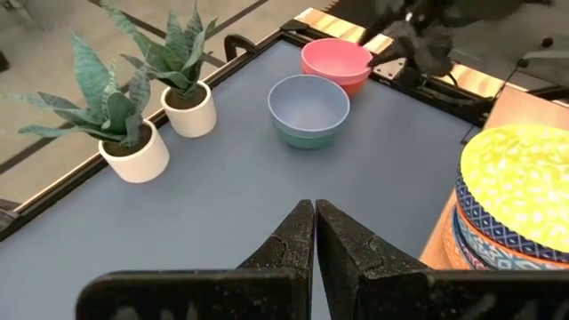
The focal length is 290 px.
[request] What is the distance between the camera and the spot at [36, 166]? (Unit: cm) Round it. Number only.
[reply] 166
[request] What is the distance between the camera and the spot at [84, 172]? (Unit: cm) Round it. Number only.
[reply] 53
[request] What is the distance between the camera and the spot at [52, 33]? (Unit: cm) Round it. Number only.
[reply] 248
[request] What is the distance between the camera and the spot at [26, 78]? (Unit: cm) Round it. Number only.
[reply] 213
